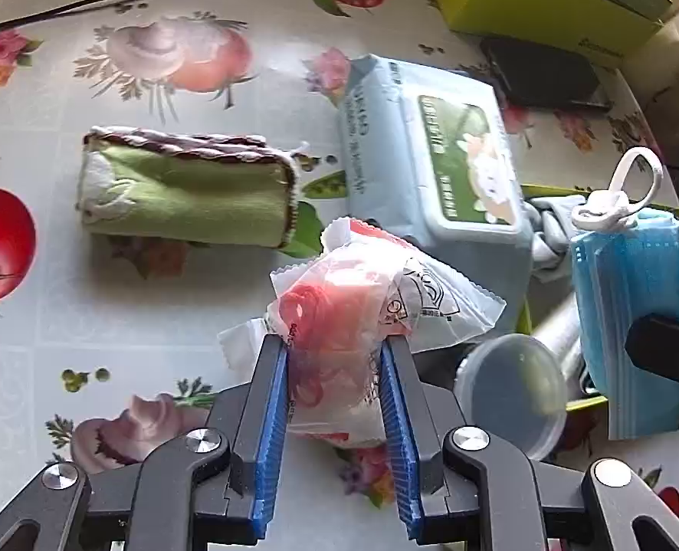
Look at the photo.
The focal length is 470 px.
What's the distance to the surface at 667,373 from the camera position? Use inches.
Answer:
4.8 inches
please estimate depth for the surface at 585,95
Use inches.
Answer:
16.3 inches
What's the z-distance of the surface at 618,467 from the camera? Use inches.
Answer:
2.7 inches
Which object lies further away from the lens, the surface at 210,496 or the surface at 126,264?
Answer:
The surface at 126,264
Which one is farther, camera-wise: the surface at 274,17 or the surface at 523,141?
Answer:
The surface at 523,141
